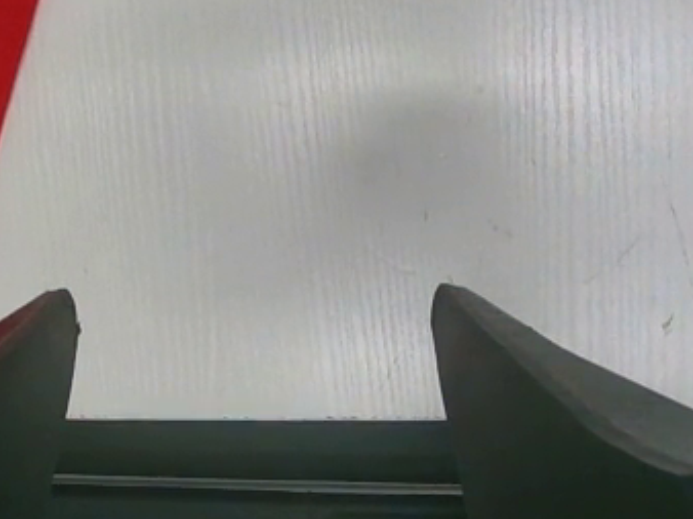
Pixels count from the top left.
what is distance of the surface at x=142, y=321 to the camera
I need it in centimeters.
35
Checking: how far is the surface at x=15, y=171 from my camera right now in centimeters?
34
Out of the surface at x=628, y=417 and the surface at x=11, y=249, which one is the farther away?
surface at x=11, y=249
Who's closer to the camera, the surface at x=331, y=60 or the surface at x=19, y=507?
surface at x=19, y=507
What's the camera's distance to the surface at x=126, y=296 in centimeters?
35
